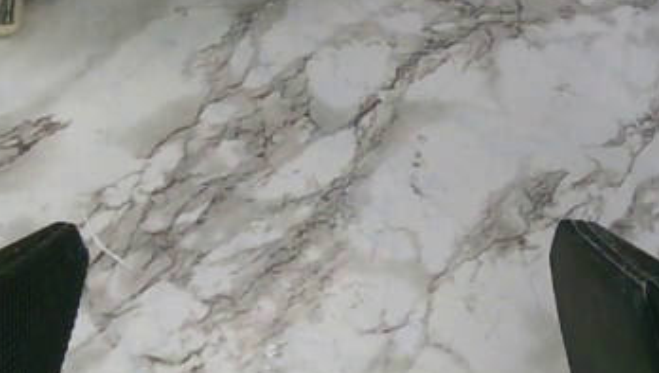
the spot at [423, 213] depth estimate (centimetres) = 48.4
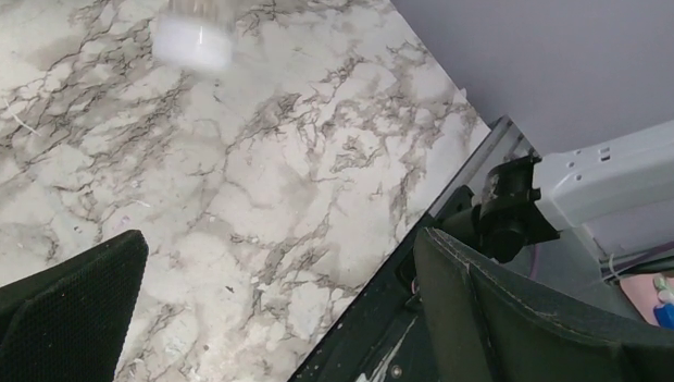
the spot at [22, 29] depth estimate (centimetres) = 38.3
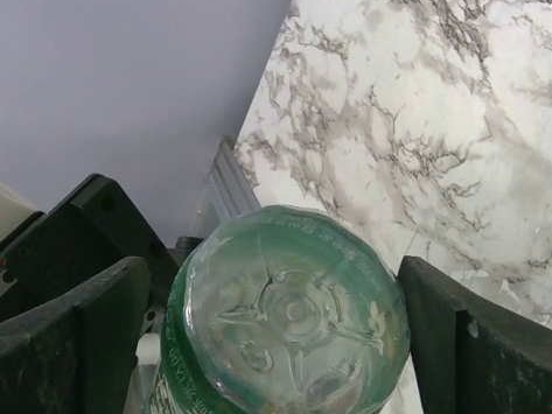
the spot at [336, 116] depth estimate (centimetres) = 54.1
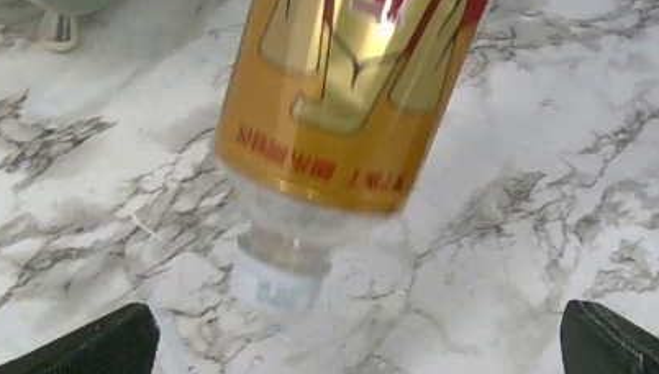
the spot at [81, 241] depth estimate (centimetres) = 43.7
